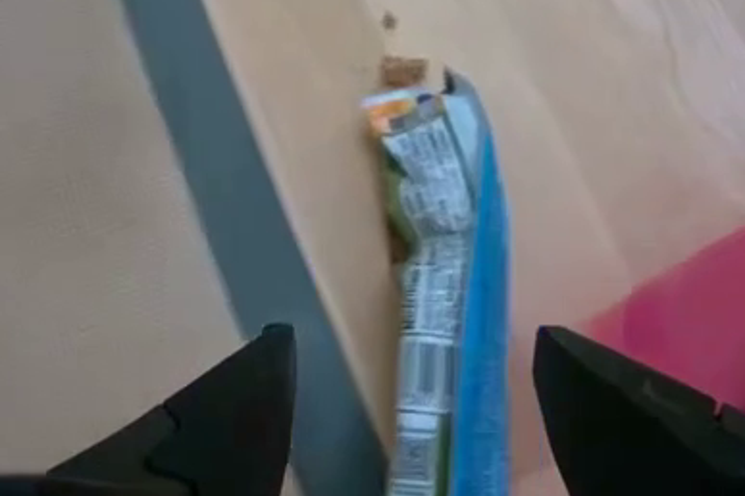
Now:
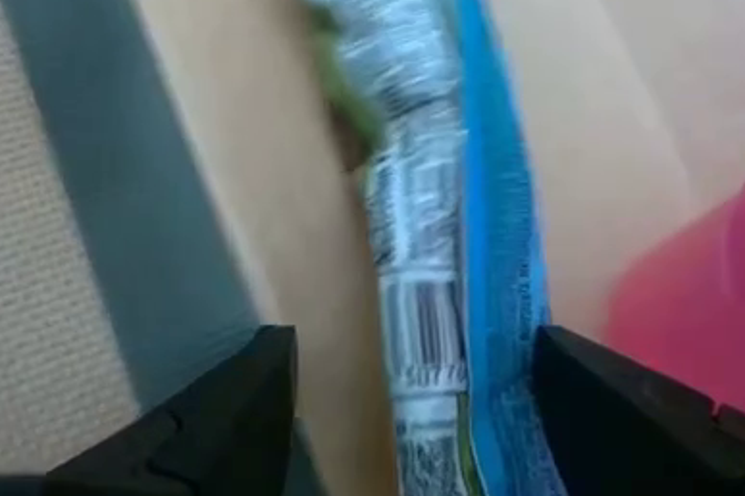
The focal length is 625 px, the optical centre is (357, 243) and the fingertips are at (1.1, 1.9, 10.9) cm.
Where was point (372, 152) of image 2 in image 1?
[410, 255]
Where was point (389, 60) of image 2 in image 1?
[432, 201]
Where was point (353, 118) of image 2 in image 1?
[401, 229]
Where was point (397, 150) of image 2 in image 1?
[426, 259]
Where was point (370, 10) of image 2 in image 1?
[425, 168]
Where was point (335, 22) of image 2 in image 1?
[402, 169]
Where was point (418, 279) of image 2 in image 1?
[427, 341]
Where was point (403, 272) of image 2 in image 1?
[418, 335]
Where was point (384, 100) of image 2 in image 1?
[423, 224]
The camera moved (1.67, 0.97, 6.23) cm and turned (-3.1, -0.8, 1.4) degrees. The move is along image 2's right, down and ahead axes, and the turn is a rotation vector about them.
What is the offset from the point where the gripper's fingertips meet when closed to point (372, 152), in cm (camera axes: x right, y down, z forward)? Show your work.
Match in image 1: (410, 255)
Lens distortion: small
With the camera's turn undone = (410, 255) rotated by (3.1, 0.8, -1.4) degrees = (419, 220)
Parallax in y = 220 − 152 = 68 px
Pixels from centre = 220 − 243 = -23 px
Depth = (focal length × move down − pixels from centre × move ahead) ÷ parallax = (625 × 0.97 − (-23) × 6.23) ÷ 68 = (606.25 − (-143.29)) ÷ 68 = 749.54 ÷ 68 = 11.0 cm
Right of the camera = (x − centre x) × depth ÷ focal length = (372 − 357) × 11.0 ÷ 625 = 0.3 cm
Down from the camera = (y − centre y) × depth ÷ focal length = (152 − 243) × 11.0 ÷ 625 = -1.6 cm
From the fingertips = (right, down, depth) − fingertips = (0.3, -1.6, 11.0) − (1.1, 1.9, 10.9) = (-0.8, -3.5, 0.1) cm
Between the fingers? no
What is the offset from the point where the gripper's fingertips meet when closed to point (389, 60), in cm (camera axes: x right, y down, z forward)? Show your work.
Match in image 1: (432, 201)
Lens distortion: small
With the camera's turn undone = (432, 201) rotated by (3.1, 0.8, -1.4) degrees = (440, 165)
Parallax in y = 165 − 60 = 105 px
Pixels from centre = 165 − 243 = -78 px
Depth = (focal length × move down − pixels from centre × move ahead) ÷ parallax = (625 × 0.97 − (-78) × 6.23) ÷ 105 = (606.25 − (-485.94)) ÷ 105 = 1092.19 ÷ 105 = 10.4 cm
Right of the camera = (x − centre x) × depth ÷ focal length = (389 − 357) × 10.4 ÷ 625 = 0.5 cm
Down from the camera = (y − centre y) × depth ÷ focal length = (60 − 243) × 10.4 ÷ 625 = -3.0 cm
From the fingertips = (right, down, depth) − fingertips = (0.5, -3.0, 10.4) − (1.1, 1.9, 10.9) = (-0.6, -4.9, -0.5) cm
Between the fingers? no
